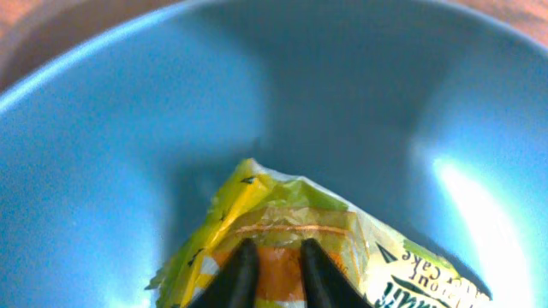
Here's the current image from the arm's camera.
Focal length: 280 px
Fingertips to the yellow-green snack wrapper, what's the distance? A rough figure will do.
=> The yellow-green snack wrapper is 19 millimetres away.
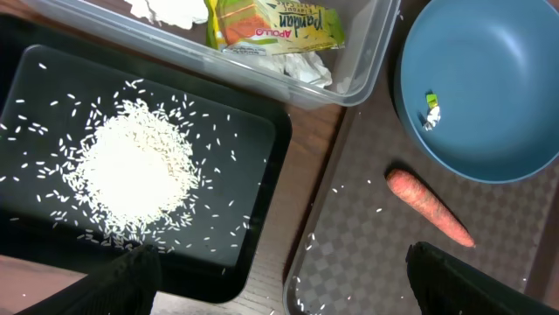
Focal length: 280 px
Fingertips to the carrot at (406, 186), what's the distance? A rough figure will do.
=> The carrot is 233 millimetres away.
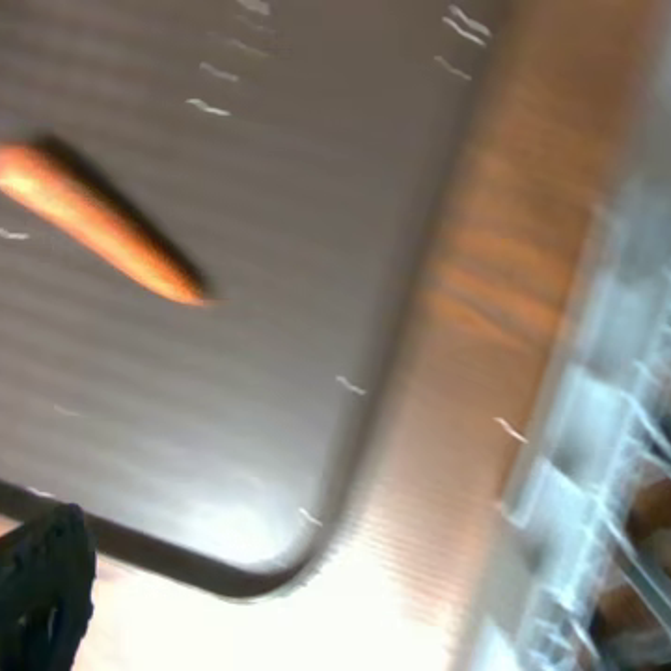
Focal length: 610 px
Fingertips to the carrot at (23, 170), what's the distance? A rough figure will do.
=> The carrot is 316 millimetres away.
